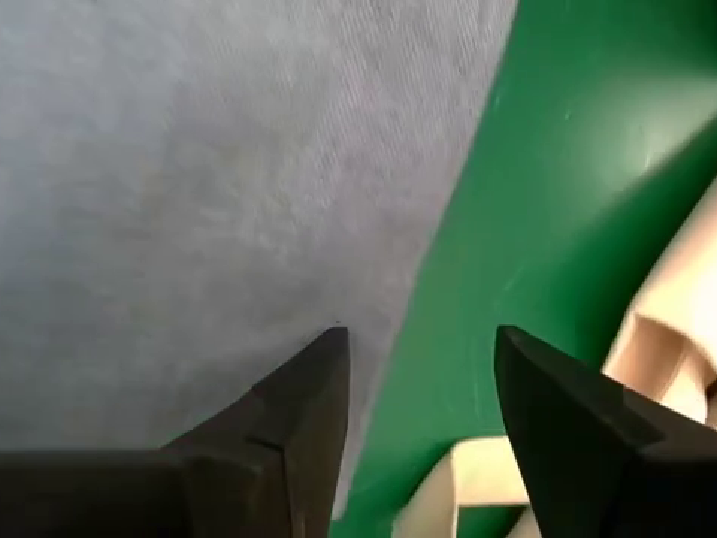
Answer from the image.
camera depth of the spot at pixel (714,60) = 230 millimetres.
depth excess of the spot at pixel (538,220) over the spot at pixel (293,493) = 127 millimetres.
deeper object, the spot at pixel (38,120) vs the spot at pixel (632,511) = The spot at pixel (38,120).
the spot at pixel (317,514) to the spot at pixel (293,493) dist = 16 millimetres.
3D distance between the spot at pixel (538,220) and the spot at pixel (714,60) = 143 millimetres.
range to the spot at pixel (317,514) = 74 millimetres.
